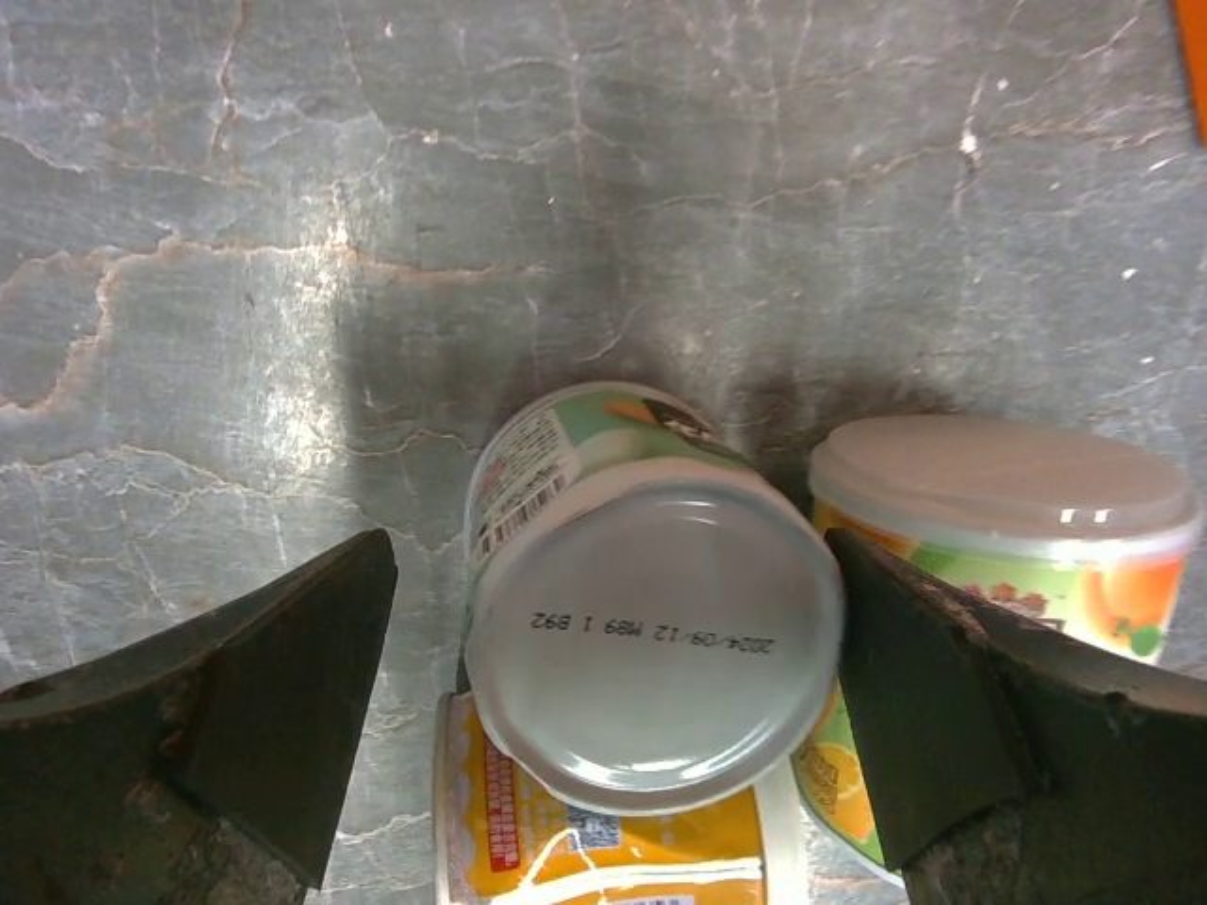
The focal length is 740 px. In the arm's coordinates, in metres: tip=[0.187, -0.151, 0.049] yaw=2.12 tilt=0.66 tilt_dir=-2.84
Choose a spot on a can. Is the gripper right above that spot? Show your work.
Can: at (655, 632)
Going straight down, the gripper lands at: (603, 546)
Error right in the image ~ 0.003 m
Error up in the image ~ -0.003 m
Image right, in the arm's axes = (cos(yaw), sin(yaw)) = (cos(2.12), sin(2.12)) = (-0.522, 0.853)
Image up, in the arm's axes = (-sin(yaw), cos(yaw)) = (-0.853, -0.522)
Move = error right * image right + error up * image up = 0.003 * (-0.522, 0.853) + (-0.003) * (-0.853, -0.522) = (0.001, 0.004) m
New position = tip + move = (0.187, -0.151) + (0.001, 0.004) = (0.188, -0.147) m
Distance to move = sqrt(0.001**2 + 0.004**2) = 0.004 m
Lined up (within 0.02 m)? 0.004 < 0.02, so yes
